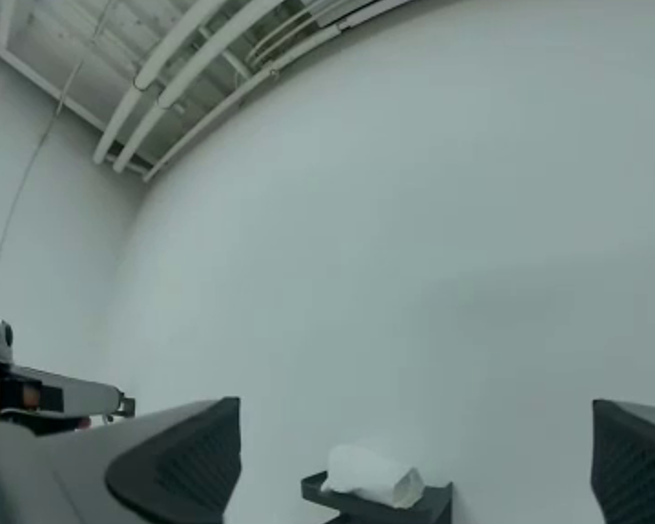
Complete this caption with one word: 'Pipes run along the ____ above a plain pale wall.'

ceiling

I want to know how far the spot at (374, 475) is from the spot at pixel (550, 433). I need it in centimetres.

roughly 20.1 centimetres

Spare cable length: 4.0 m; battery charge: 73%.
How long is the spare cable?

4.0 m

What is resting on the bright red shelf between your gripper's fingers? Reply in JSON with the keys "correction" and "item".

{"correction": "the shelf is dark grey or black, not bright red", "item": "a crumpled-looking white object"}

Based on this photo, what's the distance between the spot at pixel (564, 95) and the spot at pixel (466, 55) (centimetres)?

roughly 30.2 centimetres

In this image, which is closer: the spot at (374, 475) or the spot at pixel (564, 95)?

the spot at (374, 475)

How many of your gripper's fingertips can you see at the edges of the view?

Two fingertips

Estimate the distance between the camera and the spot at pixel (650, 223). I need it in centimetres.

roughly 19.7 centimetres

